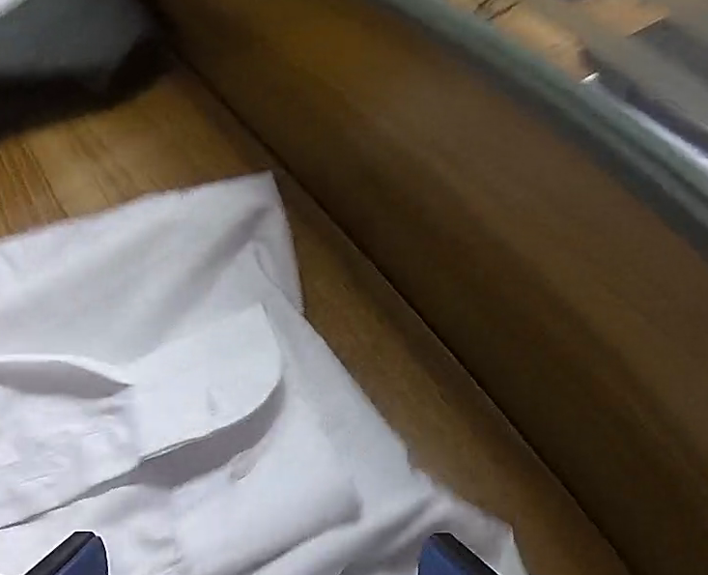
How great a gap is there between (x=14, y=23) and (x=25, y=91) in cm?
6.0

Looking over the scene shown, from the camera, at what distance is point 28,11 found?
434 mm

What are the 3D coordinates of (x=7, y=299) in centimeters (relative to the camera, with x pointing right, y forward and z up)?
(-14.1, 27.4, -0.2)

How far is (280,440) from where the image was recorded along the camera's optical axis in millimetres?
237

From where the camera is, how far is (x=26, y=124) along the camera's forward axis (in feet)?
1.37

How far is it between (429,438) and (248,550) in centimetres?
9.0

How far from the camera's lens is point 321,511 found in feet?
0.74

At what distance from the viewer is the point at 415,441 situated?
273 millimetres

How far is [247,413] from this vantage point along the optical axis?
0.24m

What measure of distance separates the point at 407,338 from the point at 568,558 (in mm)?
114

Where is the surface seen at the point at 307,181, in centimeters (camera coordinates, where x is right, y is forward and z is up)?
(-2.3, 36.5, 5.4)

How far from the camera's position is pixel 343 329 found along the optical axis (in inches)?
12.21

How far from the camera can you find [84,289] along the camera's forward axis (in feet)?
0.95

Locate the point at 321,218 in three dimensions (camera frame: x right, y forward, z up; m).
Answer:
(-0.016, 0.357, 0.034)

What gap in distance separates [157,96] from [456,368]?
0.27 m

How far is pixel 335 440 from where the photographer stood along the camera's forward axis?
0.815 ft
